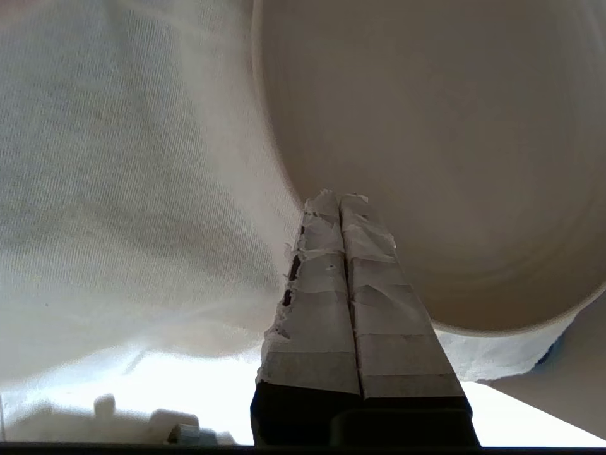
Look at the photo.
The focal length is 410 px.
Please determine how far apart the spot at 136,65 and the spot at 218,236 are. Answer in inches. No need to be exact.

approx. 3 in

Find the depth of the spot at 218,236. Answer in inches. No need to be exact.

approx. 7 in

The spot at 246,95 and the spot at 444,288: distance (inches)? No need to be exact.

approx. 5 in

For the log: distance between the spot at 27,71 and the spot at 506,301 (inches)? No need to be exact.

approx. 8 in

